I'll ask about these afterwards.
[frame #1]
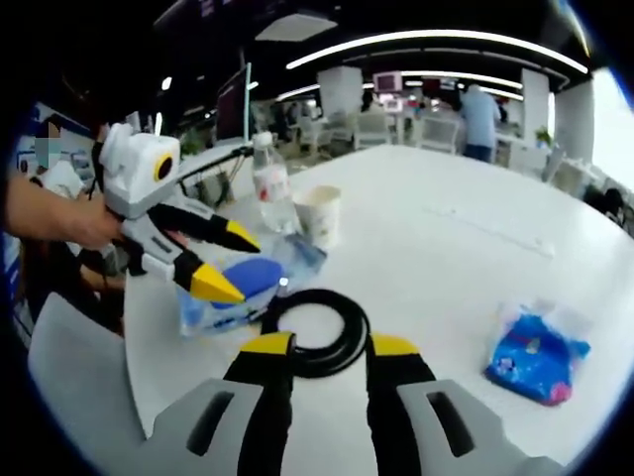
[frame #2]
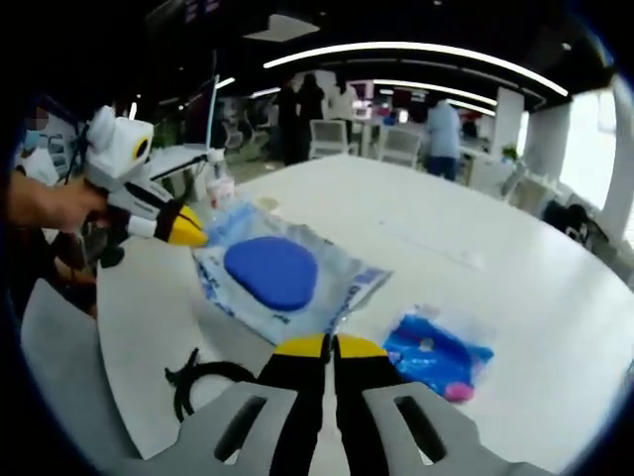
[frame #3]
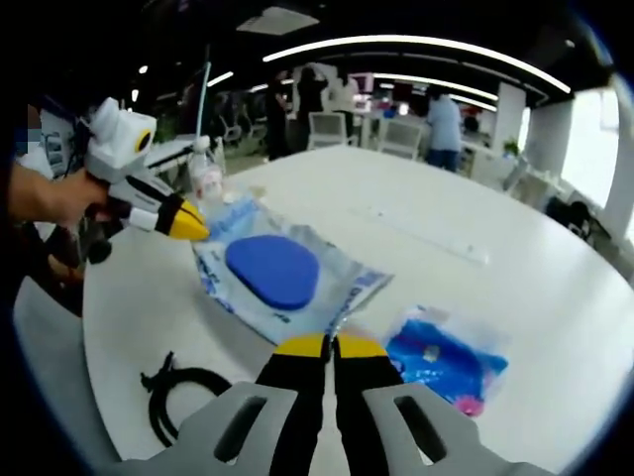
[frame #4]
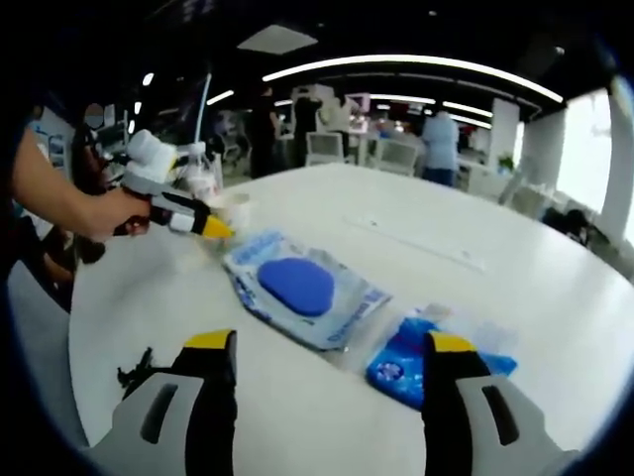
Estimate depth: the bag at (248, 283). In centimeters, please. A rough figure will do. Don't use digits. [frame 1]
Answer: Twenty-six centimetres
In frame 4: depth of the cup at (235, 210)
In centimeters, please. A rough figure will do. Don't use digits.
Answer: Twenty-eight centimetres
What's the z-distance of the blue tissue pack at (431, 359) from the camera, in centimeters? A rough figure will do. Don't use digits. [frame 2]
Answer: Nineteen centimetres
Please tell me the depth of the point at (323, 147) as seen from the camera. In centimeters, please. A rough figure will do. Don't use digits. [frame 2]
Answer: Two hundred forty-eight centimetres
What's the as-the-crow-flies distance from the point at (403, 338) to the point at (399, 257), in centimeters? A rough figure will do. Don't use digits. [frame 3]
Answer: Sixteen centimetres
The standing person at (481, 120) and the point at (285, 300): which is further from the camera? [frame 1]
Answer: The standing person at (481, 120)
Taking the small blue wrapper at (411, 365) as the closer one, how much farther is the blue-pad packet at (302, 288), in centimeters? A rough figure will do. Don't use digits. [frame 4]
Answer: Nine centimetres
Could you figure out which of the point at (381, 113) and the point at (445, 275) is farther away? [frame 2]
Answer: The point at (381, 113)
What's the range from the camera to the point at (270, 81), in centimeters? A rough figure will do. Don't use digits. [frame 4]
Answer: Four hundred twenty-one centimetres
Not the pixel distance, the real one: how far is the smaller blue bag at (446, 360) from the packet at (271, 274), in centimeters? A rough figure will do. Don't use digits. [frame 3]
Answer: Nineteen centimetres
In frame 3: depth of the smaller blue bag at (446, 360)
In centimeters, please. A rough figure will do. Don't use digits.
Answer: Sixteen centimetres
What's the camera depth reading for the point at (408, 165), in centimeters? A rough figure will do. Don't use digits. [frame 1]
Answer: Sixty-four centimetres
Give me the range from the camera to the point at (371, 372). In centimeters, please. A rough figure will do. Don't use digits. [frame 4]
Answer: Fifteen centimetres
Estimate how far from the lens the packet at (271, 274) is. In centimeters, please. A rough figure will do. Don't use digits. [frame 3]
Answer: Eighteen centimetres
